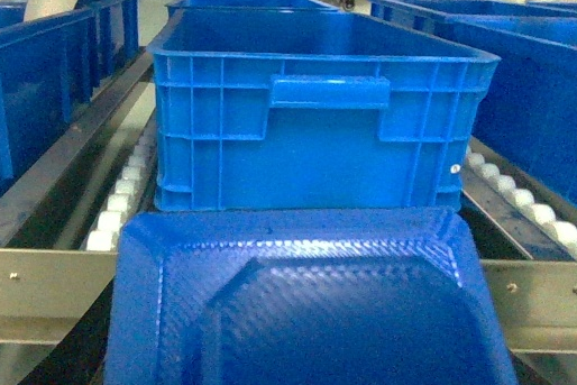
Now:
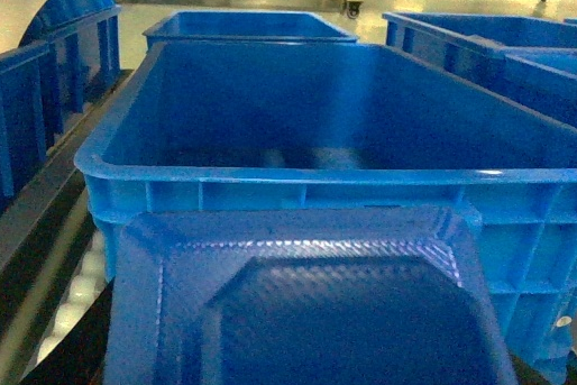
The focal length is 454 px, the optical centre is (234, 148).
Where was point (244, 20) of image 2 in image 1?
[246, 3]
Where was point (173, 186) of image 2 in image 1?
[206, 62]
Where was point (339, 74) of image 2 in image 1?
[324, 36]
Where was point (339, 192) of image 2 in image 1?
[306, 67]
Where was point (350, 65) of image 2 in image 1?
[332, 29]
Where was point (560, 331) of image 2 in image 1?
[457, 177]
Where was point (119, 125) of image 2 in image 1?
[167, 40]
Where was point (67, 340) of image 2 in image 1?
on the gripper
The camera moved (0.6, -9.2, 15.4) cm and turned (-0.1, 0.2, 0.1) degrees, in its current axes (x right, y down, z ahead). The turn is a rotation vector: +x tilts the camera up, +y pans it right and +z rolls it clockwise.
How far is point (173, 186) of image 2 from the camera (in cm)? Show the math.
In image 1: (206, 62)
Lens distortion: small
With the camera's turn undone = (206, 62) rotated by (0.1, -0.2, -0.1) degrees = (204, 61)
Disparity in y = 61 - 186 = -125 px
Pixels from centre = 61 - 148 = -87 px
Depth = (focal length * move down - pixels from centre * move ahead) / disparity = (454 * (-9.2) - (-87) * 15.4) / (-125) = (-4176.8 - (-1339.8)) / (-125) = -2837 / (-125) = 22.7 cm
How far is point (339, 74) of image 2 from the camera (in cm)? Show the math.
In image 1: (324, 36)
Lens distortion: small
With the camera's turn undone = (324, 36) rotated by (0.1, -0.2, -0.1) degrees = (322, 35)
Disparity in y = 35 - 74 = -39 px
Pixels from centre = 35 - 148 = -113 px
Depth = (focal length * move down - pixels from centre * move ahead) / disparity = (454 * (-9.2) - (-113) * 15.4) / (-39) = (-4176.8 - (-1740.2)) / (-39) = -2436.6 / (-39) = 62.5 cm
